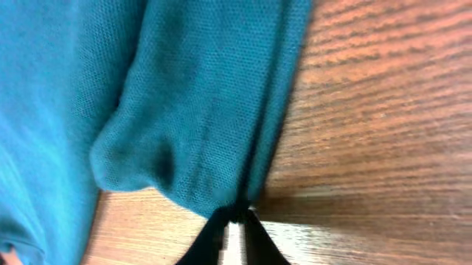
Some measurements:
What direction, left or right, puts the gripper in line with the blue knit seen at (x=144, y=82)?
left
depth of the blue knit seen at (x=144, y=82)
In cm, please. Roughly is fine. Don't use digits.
nine centimetres
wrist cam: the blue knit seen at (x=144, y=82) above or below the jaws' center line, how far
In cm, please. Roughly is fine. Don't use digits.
up five centimetres
